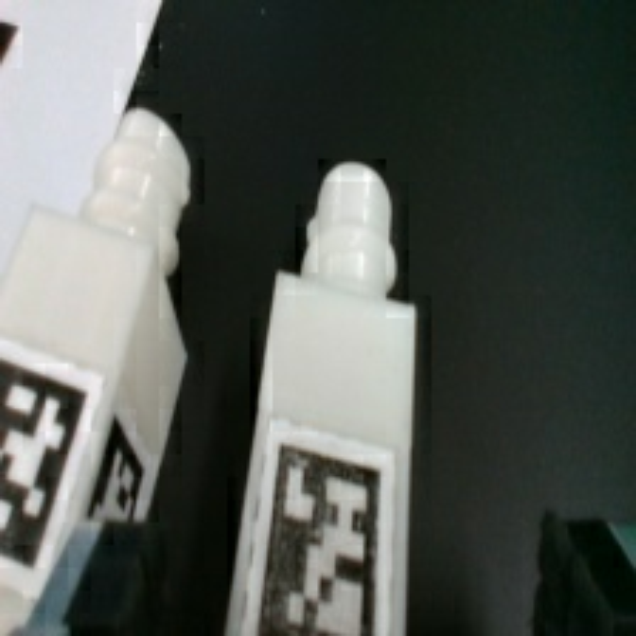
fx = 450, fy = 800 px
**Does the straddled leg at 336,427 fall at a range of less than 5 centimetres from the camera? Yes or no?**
no

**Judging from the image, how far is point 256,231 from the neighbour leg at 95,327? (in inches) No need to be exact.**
About 2 inches.

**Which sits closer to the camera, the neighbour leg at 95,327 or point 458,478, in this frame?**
It's the neighbour leg at 95,327.

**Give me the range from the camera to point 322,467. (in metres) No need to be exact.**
It's roughly 0.08 metres from the lens.

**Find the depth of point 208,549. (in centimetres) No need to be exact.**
Somewhere near 11 centimetres.

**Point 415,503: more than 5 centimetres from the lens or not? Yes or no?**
yes

